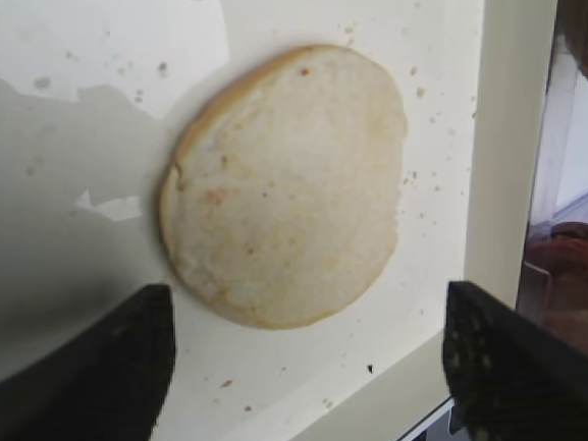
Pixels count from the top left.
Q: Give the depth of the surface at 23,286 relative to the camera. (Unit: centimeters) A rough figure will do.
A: 12 centimeters, roughly.
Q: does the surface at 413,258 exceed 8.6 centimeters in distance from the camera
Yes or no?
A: Yes
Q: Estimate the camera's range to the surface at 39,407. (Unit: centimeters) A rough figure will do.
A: Its depth is about 7 centimeters.
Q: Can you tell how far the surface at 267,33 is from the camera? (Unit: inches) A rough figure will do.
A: It's roughly 5 inches from the lens.
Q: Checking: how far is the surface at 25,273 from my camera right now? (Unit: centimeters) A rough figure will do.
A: I'd say 12 centimeters.
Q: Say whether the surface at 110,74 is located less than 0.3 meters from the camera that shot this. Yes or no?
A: Yes
